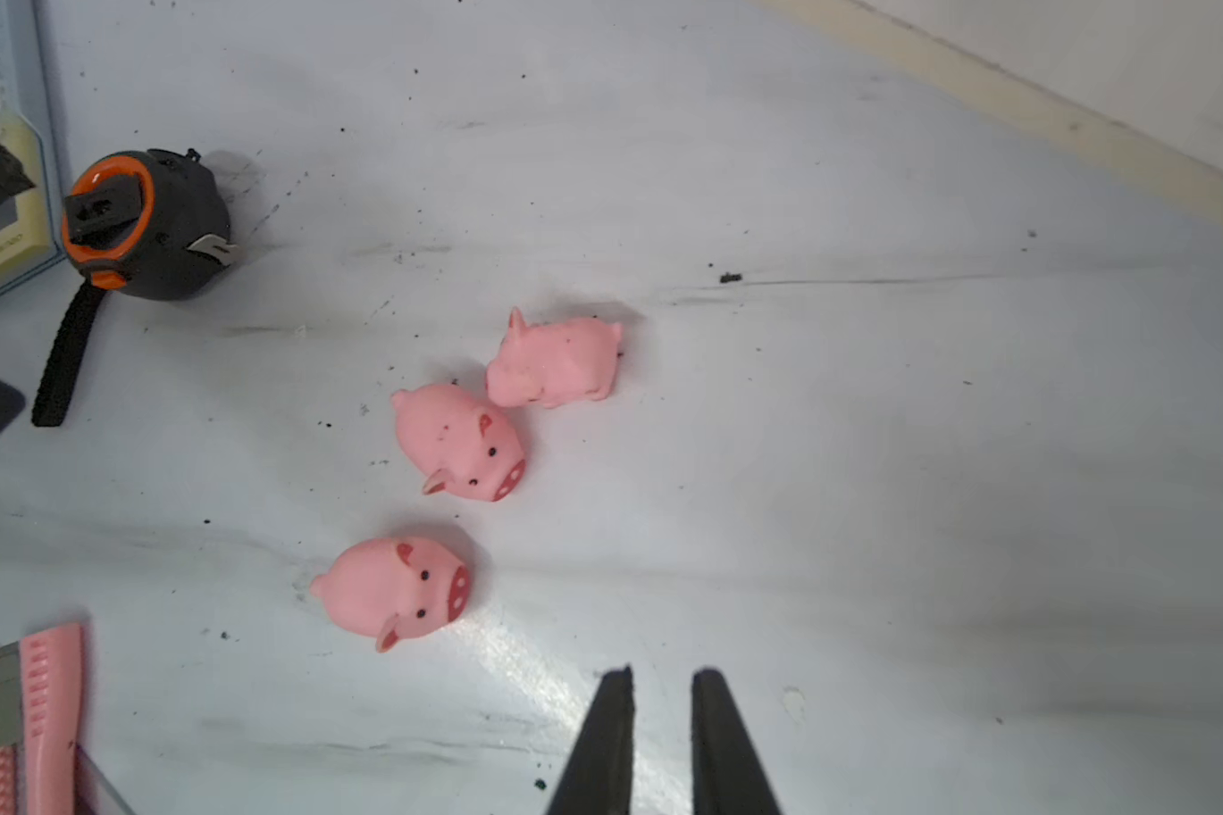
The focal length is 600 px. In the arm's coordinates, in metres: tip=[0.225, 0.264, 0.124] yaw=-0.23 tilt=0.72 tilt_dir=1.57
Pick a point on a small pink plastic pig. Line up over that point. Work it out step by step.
Small pink plastic pig: pixel (555, 364)
Going straight down, the gripper lands at: (715, 598)
Offset right in the picture ~ -0.048 m
Offset up in the picture ~ 0.072 m
Picture right, in the arm's axes = (cos(yaw), sin(yaw)) = (cos(-0.23), sin(-0.23)) = (0.974, -0.228)
Picture up, in the arm's axes = (-sin(yaw), cos(yaw)) = (0.228, 0.974)
Move = offset right * picture right + offset up * picture up = -0.048 * (0.974, -0.228) + 0.072 * (0.228, 0.974) = (-0.030, 0.081) m
Target = tip + move = (0.225, 0.264) + (-0.030, 0.081) = (0.195, 0.345) m
Length of the move = sqrt((-0.030)**2 + 0.081**2) = 0.086 m
Lined up already (within 0.02 m)? 0.086 >= 0.02, so no
